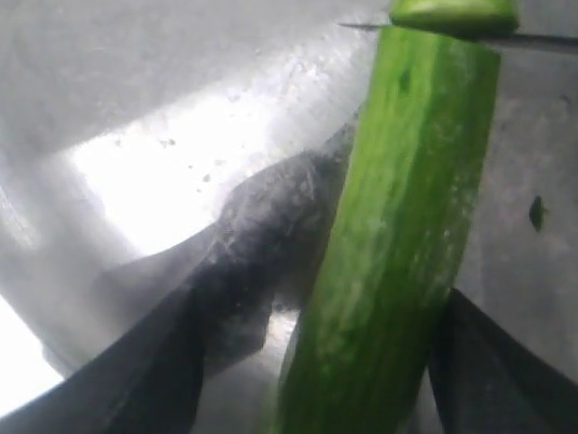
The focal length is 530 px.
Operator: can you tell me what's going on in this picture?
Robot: a long green vegetable, maybe a cucumber or zucchini, is lying over a shiny grey metal surface with a blade cutting across its top end. two dark, blurry gripper fingers show at the bottom, on either side of it.
Operator: Distance of the spot at pixel (407, 231) from the lens?
Robot: 9.7cm
Operator: Checking: how far is the knife blade at pixel (569, 44) from my camera right now?
Robot: 11.5cm
Operator: Looking at this photo, is the spot at pixel (544, 188) or the spot at pixel (76, 397) farther from where the picture was taken?
Robot: the spot at pixel (544, 188)
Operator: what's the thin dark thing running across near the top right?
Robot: a knife blade
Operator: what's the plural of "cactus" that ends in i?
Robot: cacti
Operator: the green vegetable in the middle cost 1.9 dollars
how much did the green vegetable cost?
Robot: 1.9 dollars
